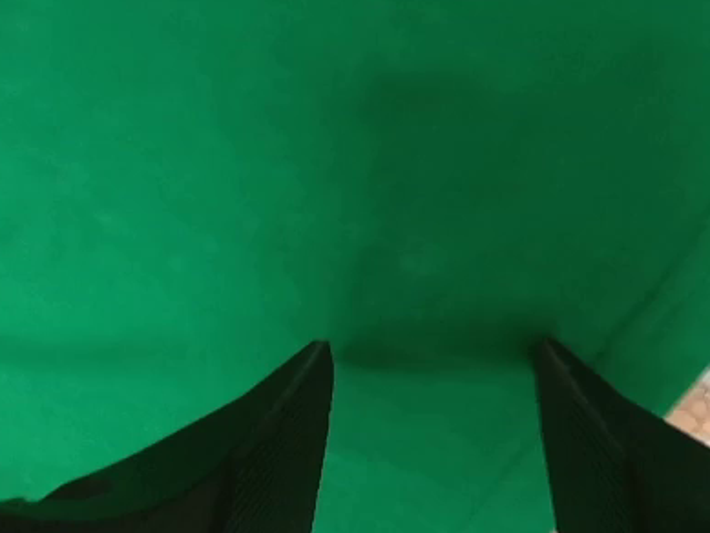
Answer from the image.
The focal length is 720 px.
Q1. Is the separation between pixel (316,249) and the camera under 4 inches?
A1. no

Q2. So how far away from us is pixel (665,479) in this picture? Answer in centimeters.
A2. 7.5

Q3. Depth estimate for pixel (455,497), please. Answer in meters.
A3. 0.181

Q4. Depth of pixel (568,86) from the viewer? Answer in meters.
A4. 0.118

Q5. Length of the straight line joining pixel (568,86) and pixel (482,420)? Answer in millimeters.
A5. 81

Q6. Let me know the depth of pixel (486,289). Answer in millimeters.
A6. 144

